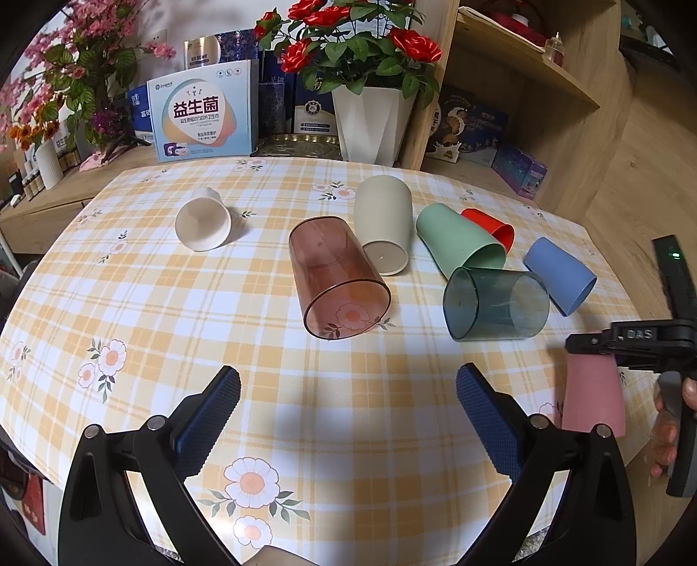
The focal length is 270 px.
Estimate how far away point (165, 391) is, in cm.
17.0
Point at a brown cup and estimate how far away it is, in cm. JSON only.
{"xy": [342, 293], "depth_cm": 18.4}
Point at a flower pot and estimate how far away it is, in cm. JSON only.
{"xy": [371, 120], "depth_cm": 43.1}
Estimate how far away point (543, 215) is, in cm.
50.6
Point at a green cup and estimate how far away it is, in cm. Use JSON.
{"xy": [456, 242], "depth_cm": 25.6}
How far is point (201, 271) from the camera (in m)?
0.258
